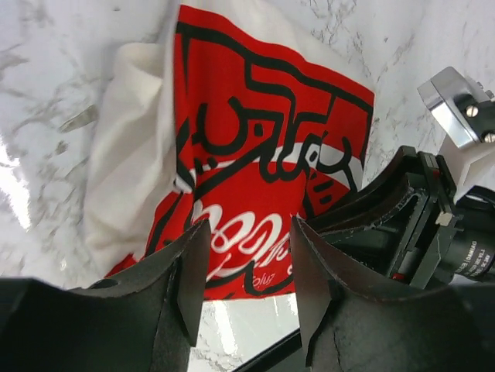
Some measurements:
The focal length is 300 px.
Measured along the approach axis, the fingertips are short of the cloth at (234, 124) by 0.08 m.
